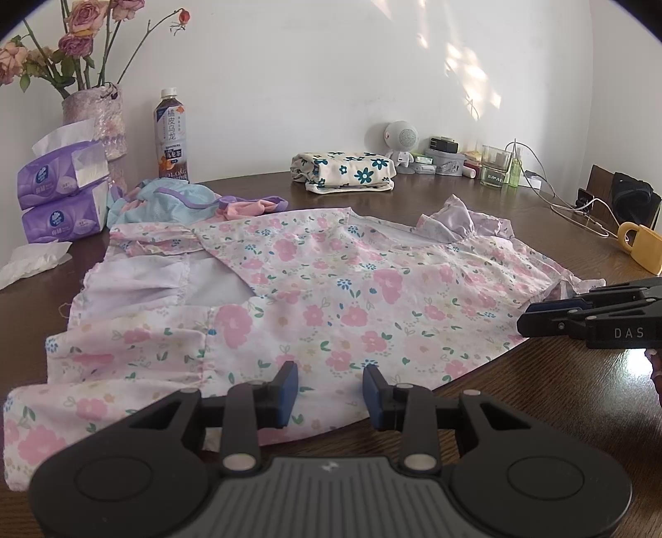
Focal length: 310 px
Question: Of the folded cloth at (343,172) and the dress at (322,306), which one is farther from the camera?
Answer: folded cloth

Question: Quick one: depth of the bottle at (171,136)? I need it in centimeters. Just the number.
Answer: 46.1

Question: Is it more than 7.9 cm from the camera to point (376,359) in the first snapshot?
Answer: yes

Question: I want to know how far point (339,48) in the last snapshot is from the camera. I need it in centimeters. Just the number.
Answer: 53.7

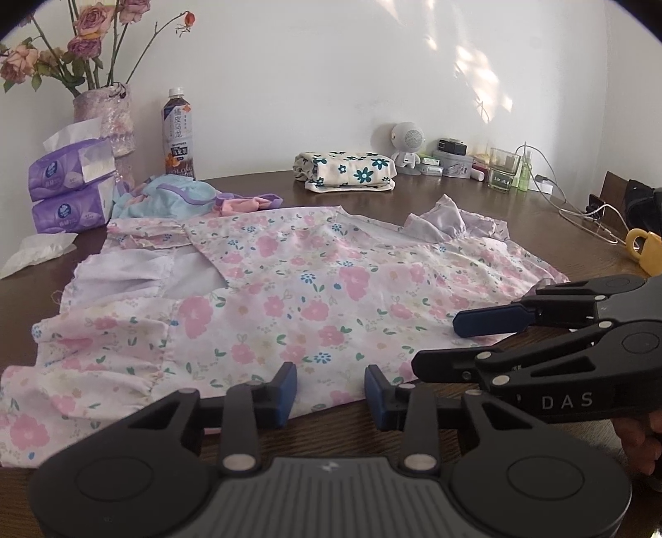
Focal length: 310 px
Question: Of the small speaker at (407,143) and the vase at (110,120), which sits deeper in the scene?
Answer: small speaker

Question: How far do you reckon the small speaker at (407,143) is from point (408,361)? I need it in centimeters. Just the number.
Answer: 65.6

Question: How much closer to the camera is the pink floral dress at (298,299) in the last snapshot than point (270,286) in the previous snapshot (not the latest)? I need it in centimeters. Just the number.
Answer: 3.6

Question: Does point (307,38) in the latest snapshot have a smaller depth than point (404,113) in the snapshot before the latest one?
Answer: yes

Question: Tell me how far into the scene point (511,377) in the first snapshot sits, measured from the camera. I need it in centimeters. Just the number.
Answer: 17.6

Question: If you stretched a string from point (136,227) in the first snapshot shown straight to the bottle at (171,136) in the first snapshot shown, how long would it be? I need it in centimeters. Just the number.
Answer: 28.4

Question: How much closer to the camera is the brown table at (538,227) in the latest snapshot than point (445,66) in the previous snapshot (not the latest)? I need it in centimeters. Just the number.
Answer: 17.9

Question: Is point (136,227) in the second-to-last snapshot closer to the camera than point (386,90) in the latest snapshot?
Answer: yes

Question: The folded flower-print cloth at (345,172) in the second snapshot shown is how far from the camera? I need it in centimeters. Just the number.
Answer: 49.6

